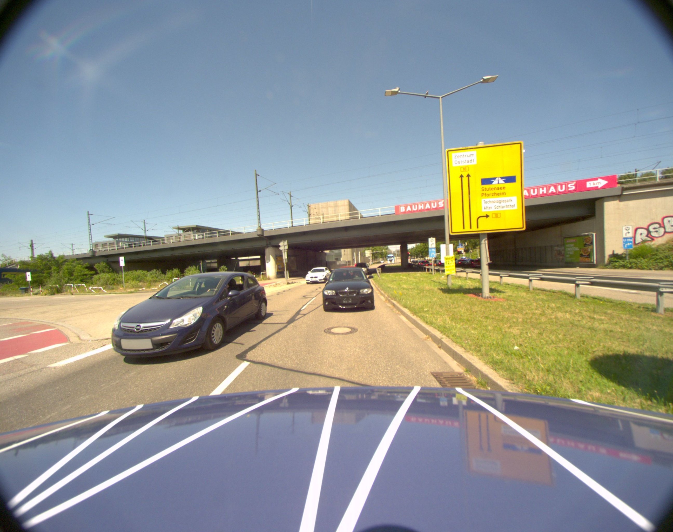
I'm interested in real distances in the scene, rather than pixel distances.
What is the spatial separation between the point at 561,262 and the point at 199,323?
113 feet

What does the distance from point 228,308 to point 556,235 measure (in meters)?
34.4

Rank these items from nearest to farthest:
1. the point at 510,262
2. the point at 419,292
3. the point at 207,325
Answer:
the point at 207,325
the point at 419,292
the point at 510,262

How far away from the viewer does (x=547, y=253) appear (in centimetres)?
2780

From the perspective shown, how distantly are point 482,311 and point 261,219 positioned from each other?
30.9m

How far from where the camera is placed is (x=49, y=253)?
3332cm

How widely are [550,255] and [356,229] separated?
22753mm

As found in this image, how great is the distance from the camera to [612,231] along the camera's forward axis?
19.8 meters

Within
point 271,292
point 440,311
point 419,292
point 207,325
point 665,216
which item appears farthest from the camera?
point 665,216

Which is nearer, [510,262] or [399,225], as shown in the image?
[399,225]

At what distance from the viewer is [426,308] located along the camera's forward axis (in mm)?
7099

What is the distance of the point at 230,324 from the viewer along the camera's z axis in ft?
16.8

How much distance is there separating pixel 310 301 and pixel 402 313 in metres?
5.01

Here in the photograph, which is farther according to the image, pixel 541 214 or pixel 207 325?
pixel 541 214

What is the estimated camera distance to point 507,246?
123 feet

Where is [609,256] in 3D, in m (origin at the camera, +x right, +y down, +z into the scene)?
(23.12, -1.03, 20.10)

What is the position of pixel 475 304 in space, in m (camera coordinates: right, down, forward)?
(4.59, 1.19, 7.91)

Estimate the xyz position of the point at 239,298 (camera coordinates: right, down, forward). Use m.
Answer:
(-2.39, 0.71, 5.71)

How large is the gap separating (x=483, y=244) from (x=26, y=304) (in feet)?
199

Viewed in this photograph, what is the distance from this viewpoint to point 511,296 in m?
8.64

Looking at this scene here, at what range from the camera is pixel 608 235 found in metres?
20.1

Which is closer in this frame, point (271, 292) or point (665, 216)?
point (271, 292)

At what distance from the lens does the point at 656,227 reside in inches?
749
